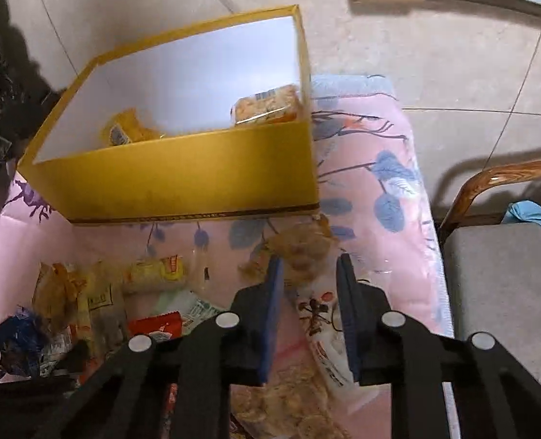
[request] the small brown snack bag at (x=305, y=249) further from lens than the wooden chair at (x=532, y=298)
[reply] nope
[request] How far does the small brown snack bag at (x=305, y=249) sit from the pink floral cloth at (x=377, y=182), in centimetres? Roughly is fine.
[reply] 11 centimetres
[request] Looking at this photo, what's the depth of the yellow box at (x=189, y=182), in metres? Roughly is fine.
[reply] 0.24 metres
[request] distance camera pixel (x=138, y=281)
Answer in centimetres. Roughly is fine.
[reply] 26 centimetres
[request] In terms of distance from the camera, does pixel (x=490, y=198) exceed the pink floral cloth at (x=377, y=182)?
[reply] yep
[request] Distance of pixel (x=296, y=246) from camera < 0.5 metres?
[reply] yep
